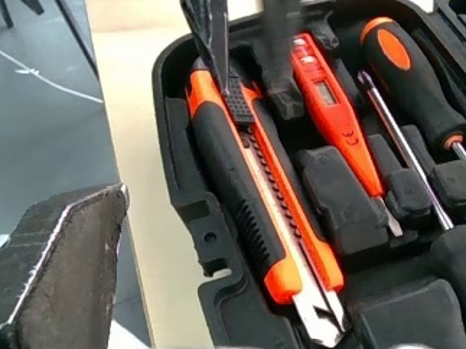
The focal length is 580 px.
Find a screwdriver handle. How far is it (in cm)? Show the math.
Location: (398, 62)
Endpoints: (391, 97), (434, 70)
Size in pixels = √((434 − 391)² + (97 − 70)²) = 51 px
True size ≈ 2.3 cm
Depth = focal length × true size / size in pixels = 580 × 2.3 / 51 = 26.2 cm
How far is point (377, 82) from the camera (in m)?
0.28
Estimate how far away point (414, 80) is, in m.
0.26
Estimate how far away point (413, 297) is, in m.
0.20
